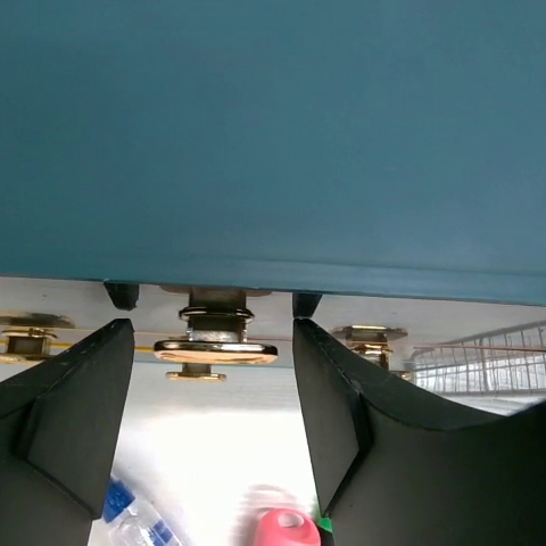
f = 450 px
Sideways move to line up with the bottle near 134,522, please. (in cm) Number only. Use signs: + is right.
-5.2

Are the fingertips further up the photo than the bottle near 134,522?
yes

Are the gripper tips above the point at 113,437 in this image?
yes

